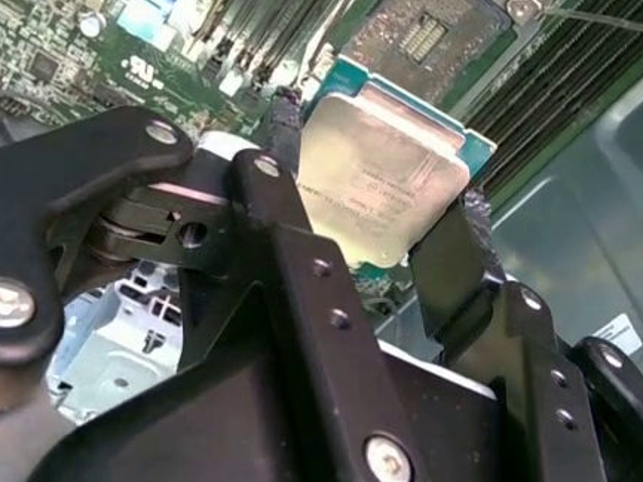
From the viewpoint of this photo, the small flat square grey-topped cpu located at (383, 184) is 14.5 cm away.
Relative to the camera, the spot at (348, 442) sits at a depth of 6.2 cm.
The spot at (606, 8) sits 24.0 cm from the camera.
In this image, the depth of the spot at (596, 319) is roughly 21.7 cm.
The camera is separated from the spot at (588, 387) by 10.9 cm.
The range from the camera to the spot at (144, 252) is 10.2 cm.
Of the spot at (437, 221) and the spot at (282, 329), the one sitting further away is the spot at (437, 221).
